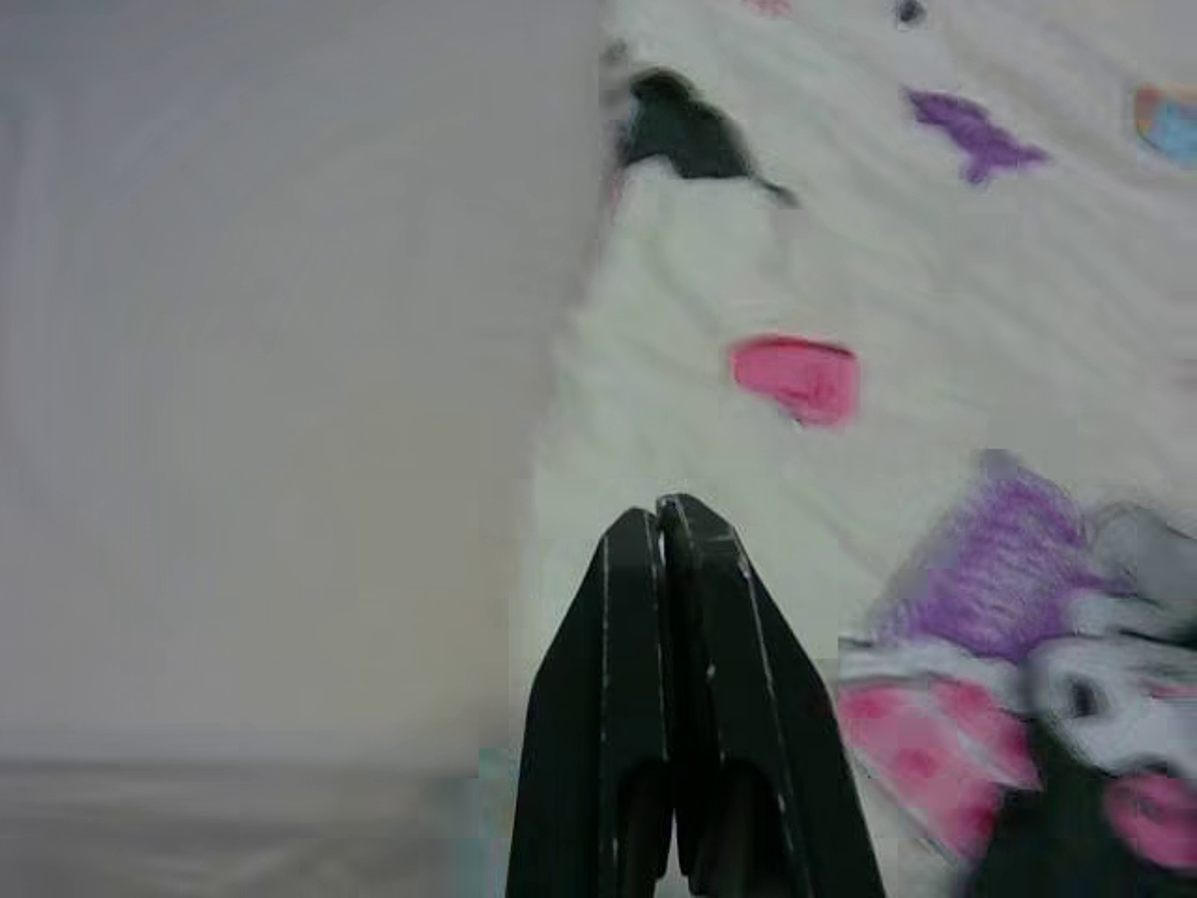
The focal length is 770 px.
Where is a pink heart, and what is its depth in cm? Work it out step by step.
Location: (795, 373)
Edges: (729, 366), (857, 393)
Apparent size = √((857 - 729)² + (393 - 366)²) = 131 px
Actual size ≈ 6.7 cm
Distance from the camera = focal length × actual size / apparent size = 770 × 6.7 / 131 = 39.4 cm
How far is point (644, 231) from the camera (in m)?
0.429
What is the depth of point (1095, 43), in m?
0.587
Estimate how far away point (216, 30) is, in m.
0.807
